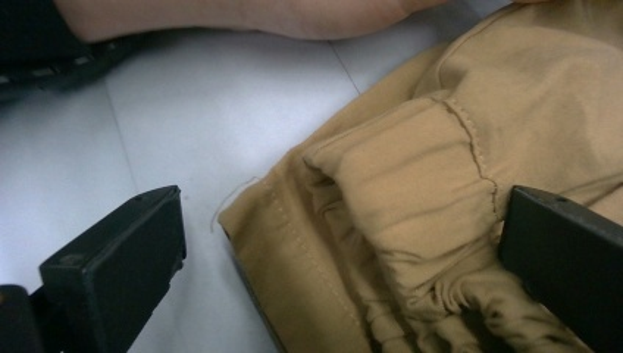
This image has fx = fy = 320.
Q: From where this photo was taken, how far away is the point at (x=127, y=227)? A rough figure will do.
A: ~7 cm
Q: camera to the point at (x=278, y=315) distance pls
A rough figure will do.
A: ~9 cm
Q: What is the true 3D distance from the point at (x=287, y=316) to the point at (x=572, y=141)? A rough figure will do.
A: ~9 cm
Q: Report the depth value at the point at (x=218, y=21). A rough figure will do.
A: ~10 cm
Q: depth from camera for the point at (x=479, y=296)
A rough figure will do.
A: ~7 cm
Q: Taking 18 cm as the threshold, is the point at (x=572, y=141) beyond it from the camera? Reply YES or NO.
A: NO
